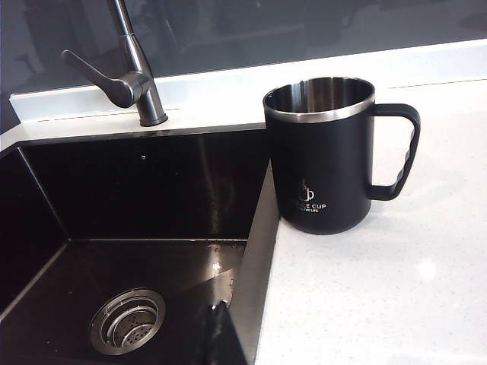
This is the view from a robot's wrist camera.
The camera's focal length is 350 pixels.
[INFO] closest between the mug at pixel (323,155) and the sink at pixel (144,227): The mug.
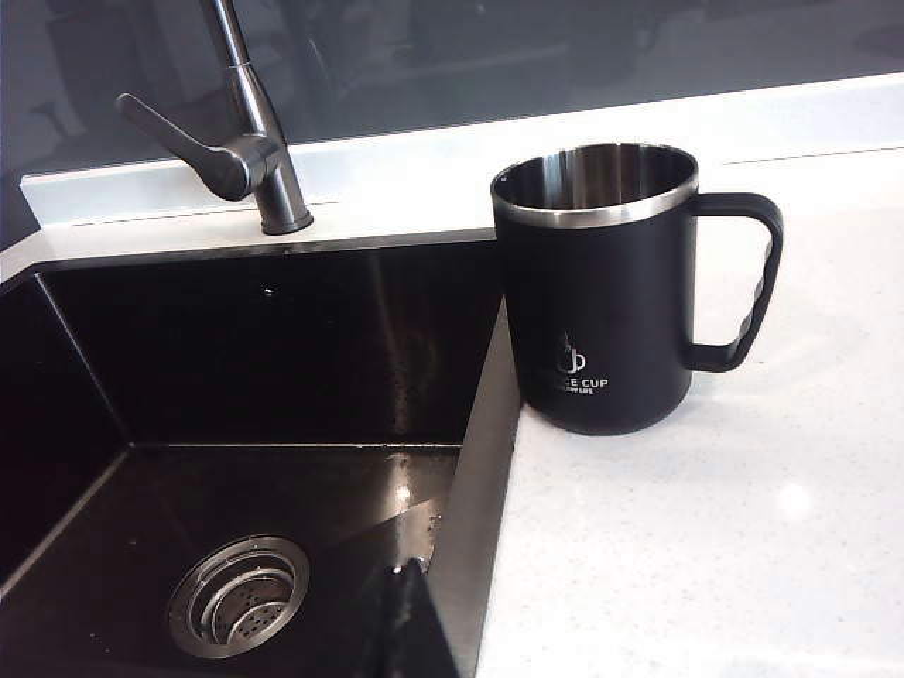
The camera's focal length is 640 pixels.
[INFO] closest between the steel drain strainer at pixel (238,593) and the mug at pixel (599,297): The mug.
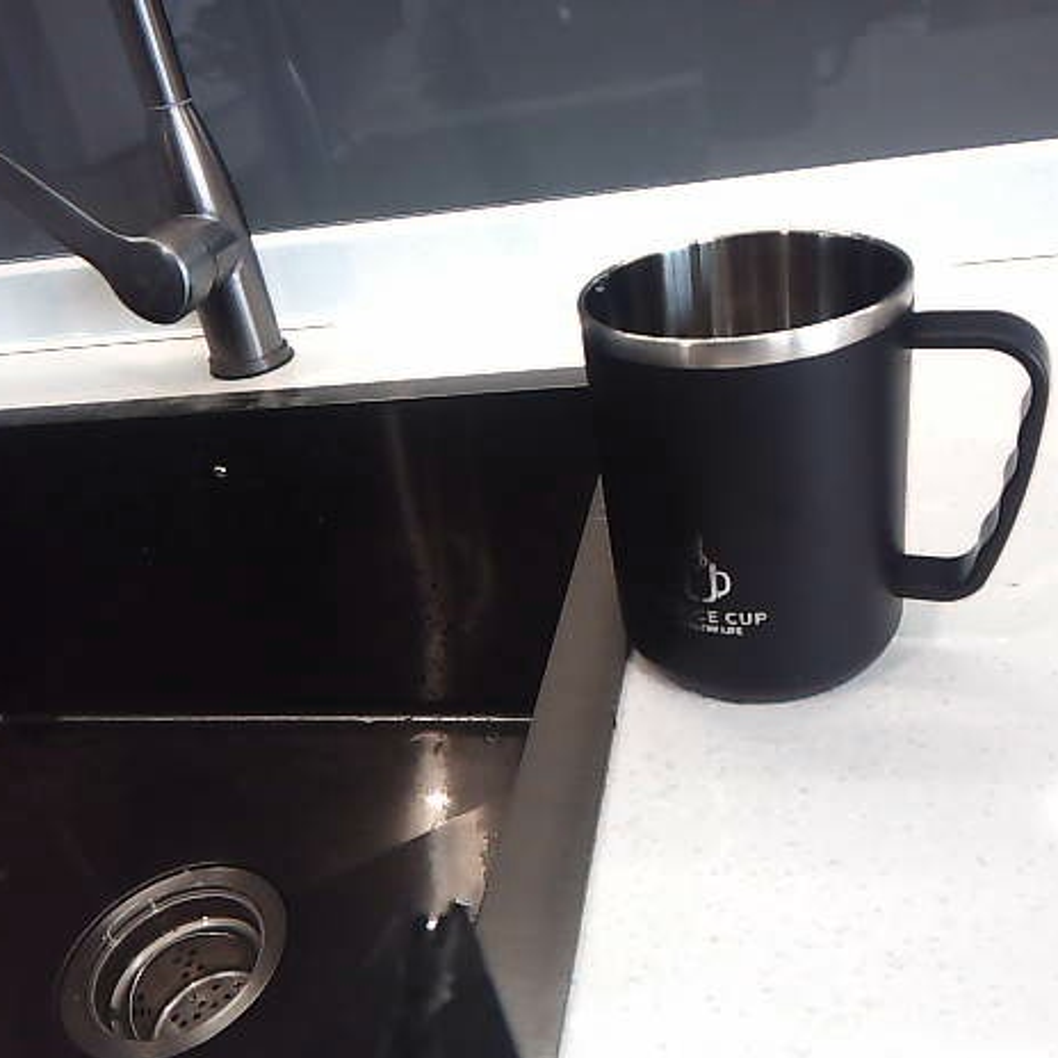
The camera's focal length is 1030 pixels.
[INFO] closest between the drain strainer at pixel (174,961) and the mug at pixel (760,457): The mug.
